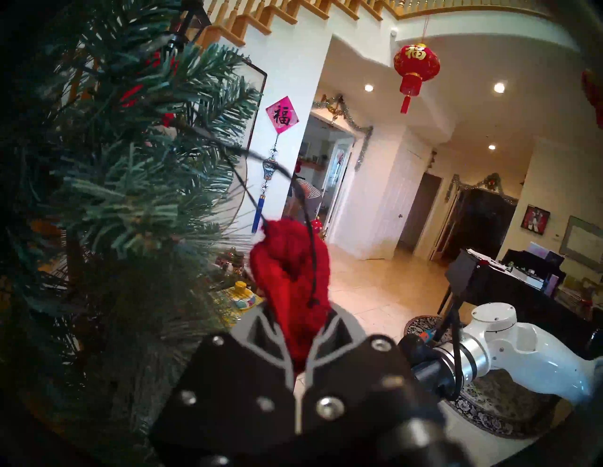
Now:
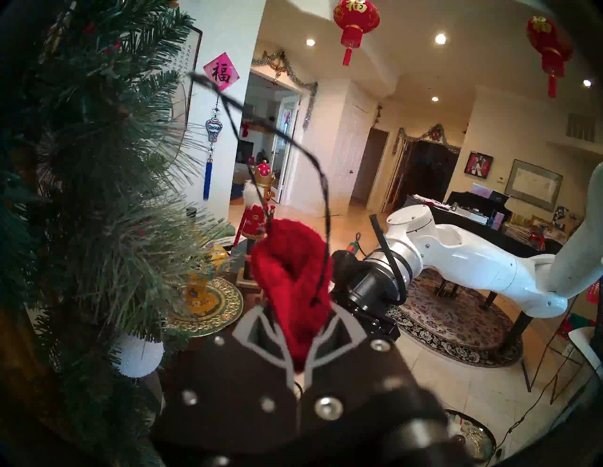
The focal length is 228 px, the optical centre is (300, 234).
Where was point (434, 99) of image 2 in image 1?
[491, 147]
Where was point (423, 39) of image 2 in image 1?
[483, 87]
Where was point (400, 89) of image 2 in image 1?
[456, 136]
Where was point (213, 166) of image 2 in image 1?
[265, 202]
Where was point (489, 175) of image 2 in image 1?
[545, 231]
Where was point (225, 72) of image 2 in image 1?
[286, 115]
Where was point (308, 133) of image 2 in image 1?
[359, 175]
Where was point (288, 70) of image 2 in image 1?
[345, 114]
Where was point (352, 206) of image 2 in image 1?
[398, 251]
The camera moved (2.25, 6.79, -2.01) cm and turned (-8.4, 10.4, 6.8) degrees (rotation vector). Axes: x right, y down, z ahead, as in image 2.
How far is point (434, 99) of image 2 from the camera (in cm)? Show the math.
Same point in image 1: (491, 147)
Lens distortion: too large to triangulate
Depth by eye: about 370.3 cm
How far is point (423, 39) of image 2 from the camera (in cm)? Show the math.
Same point in image 1: (483, 87)
Lens distortion: too large to triangulate
Depth by eye: about 211.8 cm
